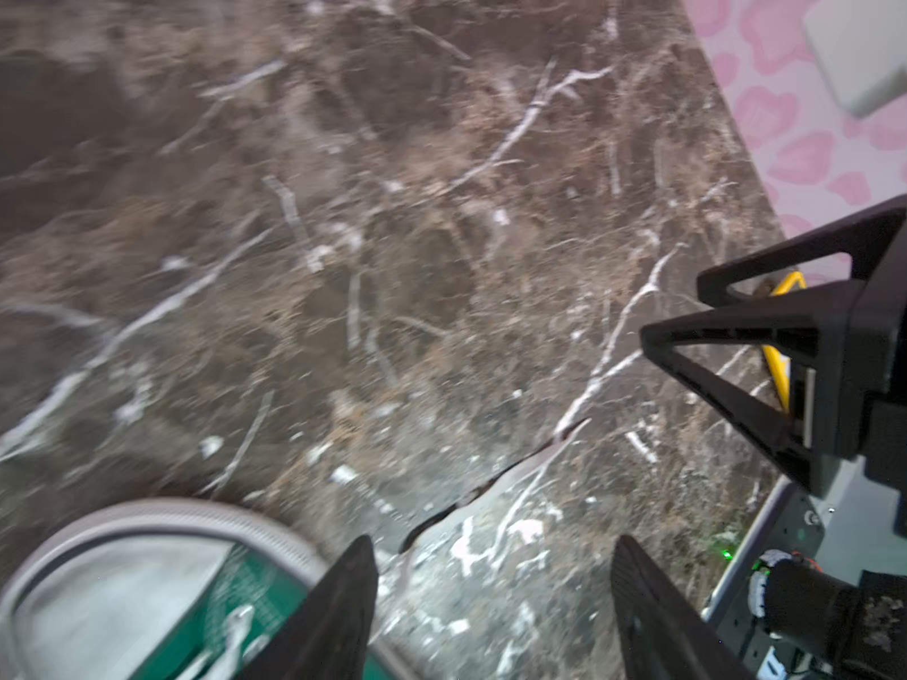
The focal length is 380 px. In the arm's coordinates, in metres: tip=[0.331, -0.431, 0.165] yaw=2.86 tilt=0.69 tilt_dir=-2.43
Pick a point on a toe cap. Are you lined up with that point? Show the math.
Toe cap: at (122, 570)
Where the gripper would land if it went straight down: (383, 453)
Offset right in the image ≈ -0.107 m
Offset up in the image ≈ -0.029 m
Image right, in the arm's axes = (cos(yaw), sin(yaw)) = (cos(2.86), sin(2.86)) = (-0.961, 0.278)
Image up, in the arm's axes = (-sin(yaw), cos(yaw)) = (-0.278, -0.961)
Move = offset right · image right + offset up · image up = -0.107 · (-0.961, 0.278) + (-0.029) · (-0.278, -0.961) = (0.111, -0.002) m
Goal = tip + move = (0.331, -0.431) + (0.111, -0.002) = (0.442, -0.433) m
Distance to move = √(0.111² + (-0.002)²) = 0.111 m
Lined up (within 0.02 m)? 0.111 ≥ 0.02, so no
